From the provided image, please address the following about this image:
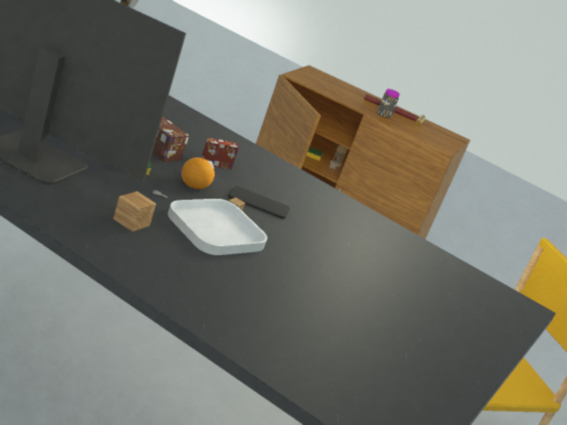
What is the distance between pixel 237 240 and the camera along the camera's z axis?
210.8 cm

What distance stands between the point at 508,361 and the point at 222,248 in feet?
2.309

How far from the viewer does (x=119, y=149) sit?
203.5cm

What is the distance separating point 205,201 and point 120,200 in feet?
0.885

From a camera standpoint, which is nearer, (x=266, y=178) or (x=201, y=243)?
(x=201, y=243)

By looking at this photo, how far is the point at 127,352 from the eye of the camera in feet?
10.339

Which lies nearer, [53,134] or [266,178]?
[53,134]

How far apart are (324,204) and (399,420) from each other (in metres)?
0.883

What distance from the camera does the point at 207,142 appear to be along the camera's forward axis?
241.4 cm

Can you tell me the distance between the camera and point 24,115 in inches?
83.12

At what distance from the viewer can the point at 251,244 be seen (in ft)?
6.791

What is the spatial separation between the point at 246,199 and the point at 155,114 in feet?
1.410

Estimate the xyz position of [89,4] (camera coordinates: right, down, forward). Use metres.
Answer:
(-0.428, -0.460, 1.952)

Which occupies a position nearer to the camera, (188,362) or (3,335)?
(3,335)

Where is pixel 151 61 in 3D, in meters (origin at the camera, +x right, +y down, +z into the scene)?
(-0.288, -0.331, 1.933)

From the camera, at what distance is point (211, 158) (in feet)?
7.970

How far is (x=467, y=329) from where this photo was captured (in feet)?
6.866
